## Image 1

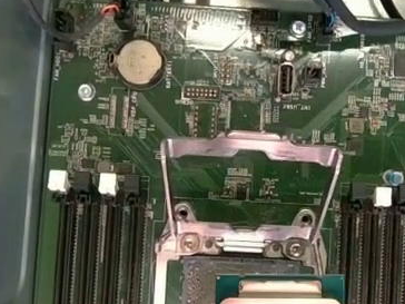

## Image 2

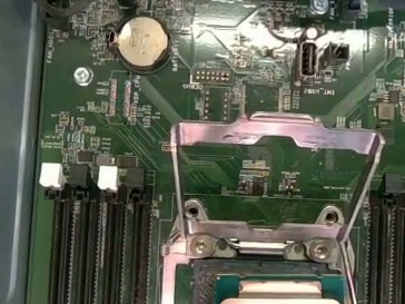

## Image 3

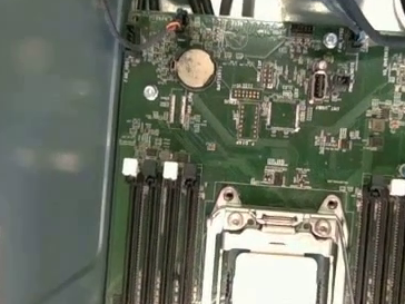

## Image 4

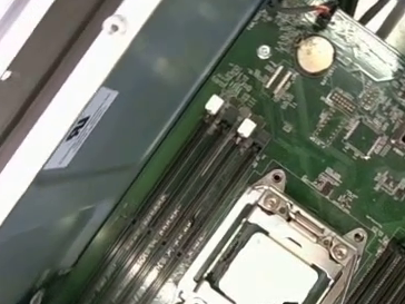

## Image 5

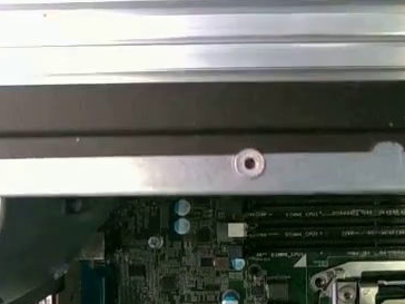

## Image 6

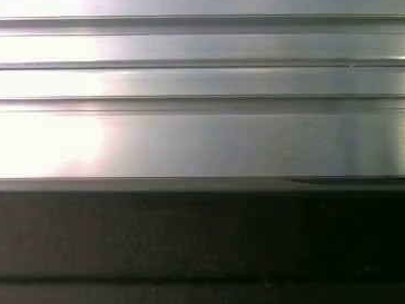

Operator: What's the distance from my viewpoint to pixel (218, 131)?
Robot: roughly 22.9 cm
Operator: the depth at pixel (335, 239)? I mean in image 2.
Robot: roughly 17.0 cm
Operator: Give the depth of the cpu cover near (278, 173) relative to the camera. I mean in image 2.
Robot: roughly 17.6 cm
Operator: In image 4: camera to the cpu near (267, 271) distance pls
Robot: roughly 23.4 cm
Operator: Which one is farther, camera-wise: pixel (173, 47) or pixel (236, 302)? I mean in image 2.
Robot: pixel (173, 47)
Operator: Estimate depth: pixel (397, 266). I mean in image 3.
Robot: roughly 22.2 cm
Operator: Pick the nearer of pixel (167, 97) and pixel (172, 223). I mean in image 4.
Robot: pixel (167, 97)
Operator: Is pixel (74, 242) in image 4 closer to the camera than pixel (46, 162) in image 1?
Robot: no
